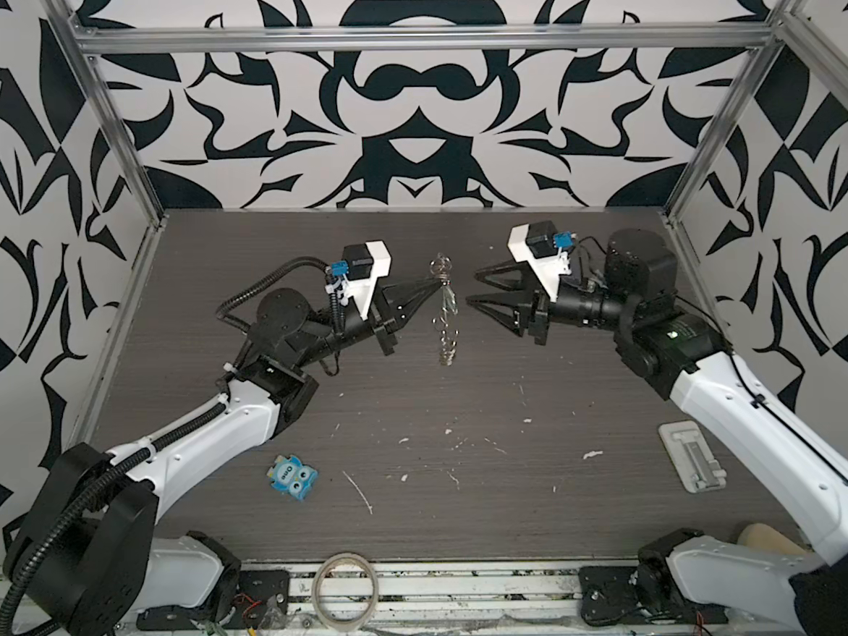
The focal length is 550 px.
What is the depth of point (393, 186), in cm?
121.9
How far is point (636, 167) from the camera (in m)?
1.187
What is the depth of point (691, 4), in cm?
92.7
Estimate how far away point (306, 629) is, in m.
0.733
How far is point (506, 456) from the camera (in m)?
0.887
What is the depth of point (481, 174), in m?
1.211
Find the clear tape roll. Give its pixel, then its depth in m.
(324, 616), 0.730 m
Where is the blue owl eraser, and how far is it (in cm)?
(290, 475), 85.0 cm
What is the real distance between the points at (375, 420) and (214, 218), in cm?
61.8
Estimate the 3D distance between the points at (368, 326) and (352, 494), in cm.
34.4
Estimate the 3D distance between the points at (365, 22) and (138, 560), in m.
0.836
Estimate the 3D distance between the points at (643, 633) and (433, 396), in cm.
43.5
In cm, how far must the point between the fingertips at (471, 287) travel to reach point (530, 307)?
9.4
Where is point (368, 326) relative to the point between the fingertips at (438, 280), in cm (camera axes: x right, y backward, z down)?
-8.6, 3.1, 5.4
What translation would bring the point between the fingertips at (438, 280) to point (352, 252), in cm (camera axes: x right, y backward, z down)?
-10.2, 8.4, -3.3
